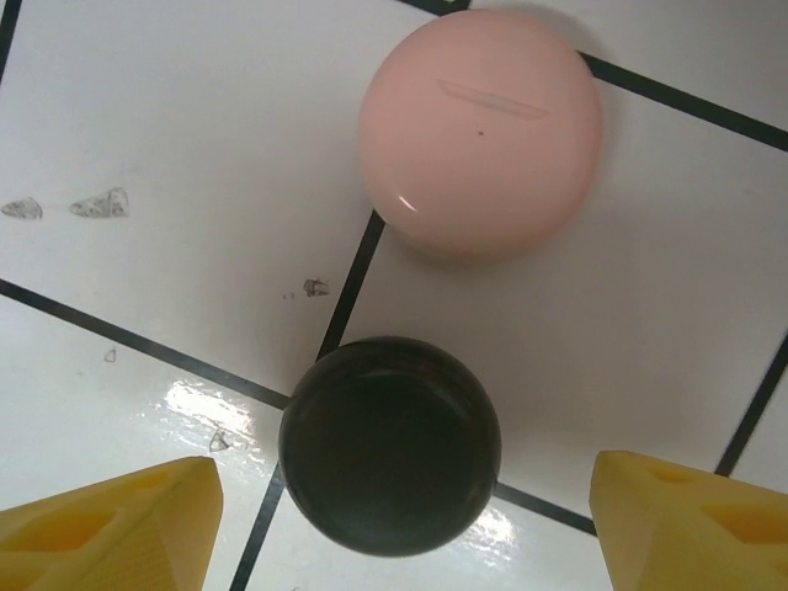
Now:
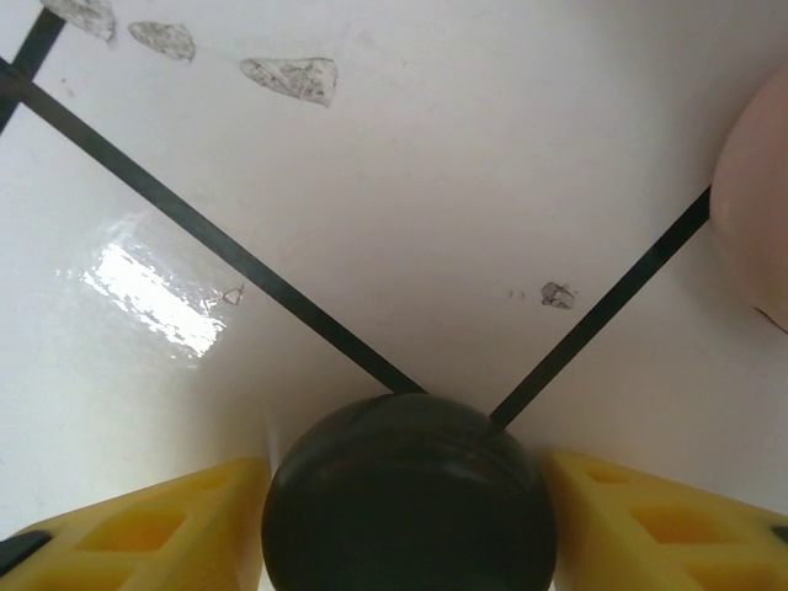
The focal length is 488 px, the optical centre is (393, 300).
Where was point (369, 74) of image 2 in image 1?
[145, 188]
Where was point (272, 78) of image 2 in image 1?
[90, 210]
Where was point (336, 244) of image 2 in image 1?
[162, 300]
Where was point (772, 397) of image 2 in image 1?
[502, 310]
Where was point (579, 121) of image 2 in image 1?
[282, 170]
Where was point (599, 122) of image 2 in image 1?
[294, 166]
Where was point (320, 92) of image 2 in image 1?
[121, 209]
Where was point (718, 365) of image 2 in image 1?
[450, 299]
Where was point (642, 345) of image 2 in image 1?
[389, 302]
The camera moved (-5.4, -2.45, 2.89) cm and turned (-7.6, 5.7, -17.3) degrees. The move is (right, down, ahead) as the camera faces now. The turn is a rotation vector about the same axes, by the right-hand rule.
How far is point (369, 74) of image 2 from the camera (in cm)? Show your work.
Same point in image 1: (145, 188)
Lens distortion: small
Corrected for the turn = (145, 188) rotated by (7.6, -5.7, 17.3) degrees = (127, 24)
Shift in x = 127 - 369 = -242 px
Pixels from centre = 127 - 393 = -266 px
Depth = (focal length * move right - pixels from centre * move ahead) / shift = (488 * (-5.4) - (-266) * 2.89) / (-242) = (-2635.2 - (-768.74)) / (-242) = -1866.46 / (-242) = 7.7 cm
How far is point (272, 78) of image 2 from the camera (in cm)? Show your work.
Same point in image 1: (90, 210)
Lens distortion: small
Corrected for the turn = (90, 210) rotated by (7.6, -5.7, 17.3) degrees = (58, 27)
Shift in x = 58 - 272 = -214 px
Pixels from centre = 58 - 393 = -335 px
Depth = (focal length * move right - pixels from centre * move ahead) / shift = (488 * (-5.4) - (-335) * 2.89) / (-214) = (-2635.2 - (-968.15)) / (-214) = -1667.05 / (-214) = 7.8 cm
